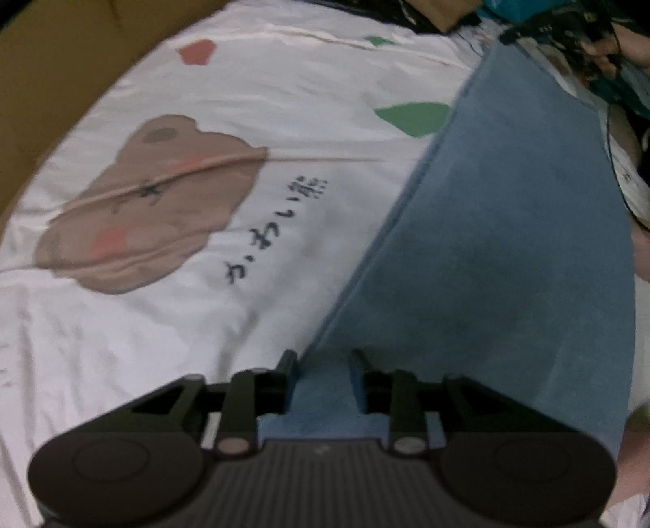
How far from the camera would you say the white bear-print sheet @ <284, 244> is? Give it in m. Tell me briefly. 0.178 m from the camera.
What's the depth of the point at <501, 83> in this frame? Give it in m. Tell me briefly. I'd estimate 0.227 m.
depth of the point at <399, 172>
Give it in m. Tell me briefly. It's about 0.197 m away.
